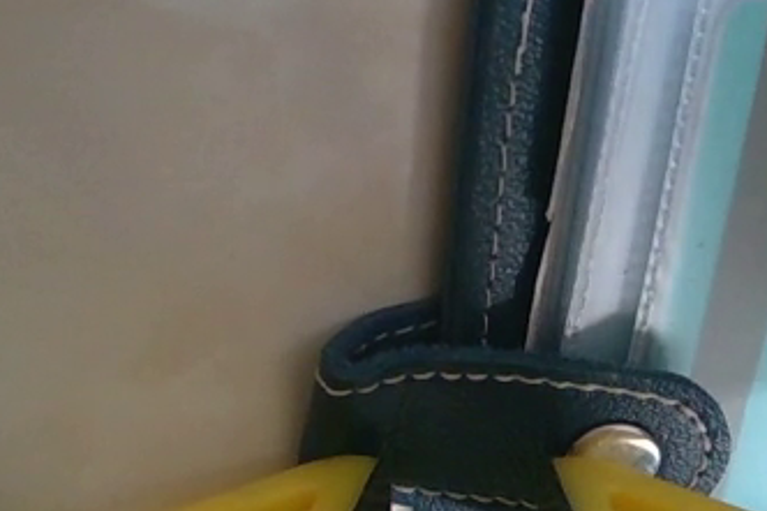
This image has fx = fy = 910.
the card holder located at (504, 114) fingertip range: 4 cm.
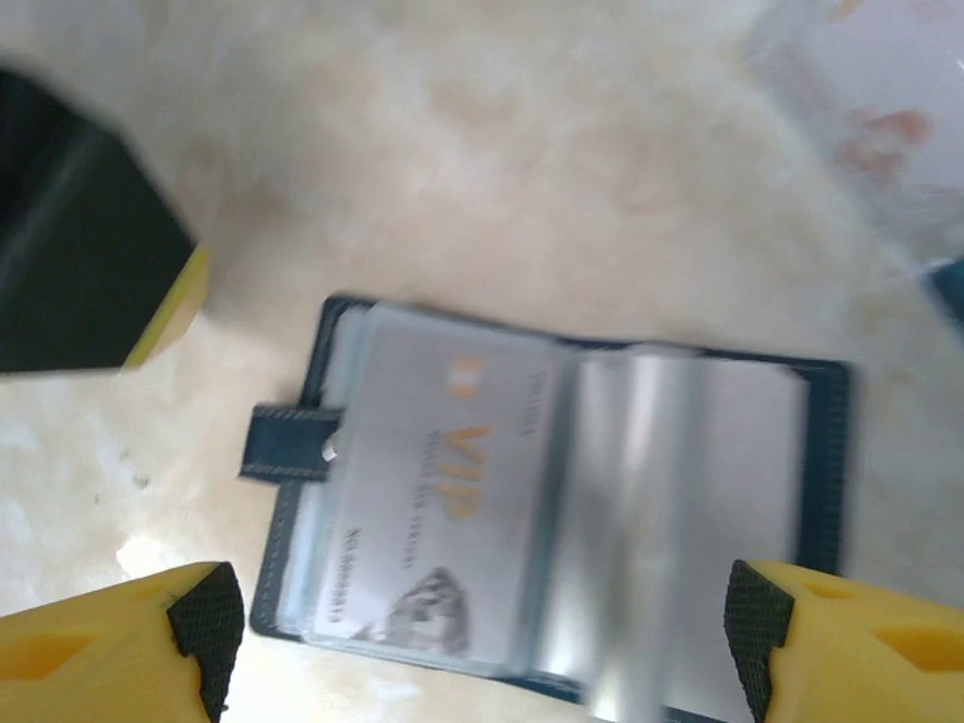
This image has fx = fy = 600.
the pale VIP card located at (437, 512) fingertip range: 8 cm.
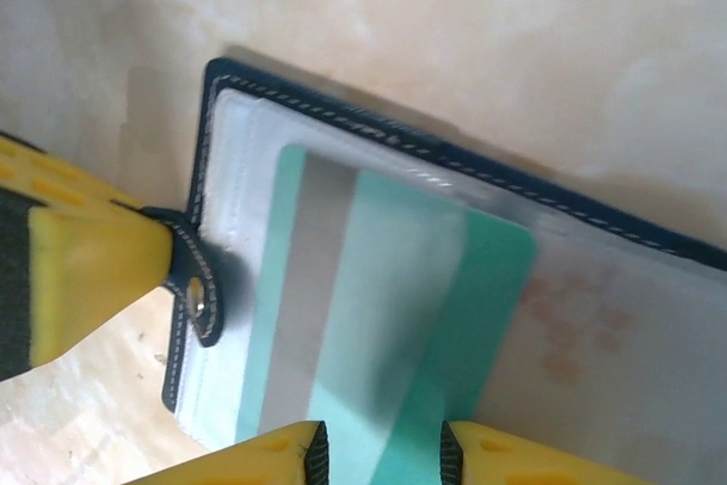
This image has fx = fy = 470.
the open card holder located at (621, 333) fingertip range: 5 cm.
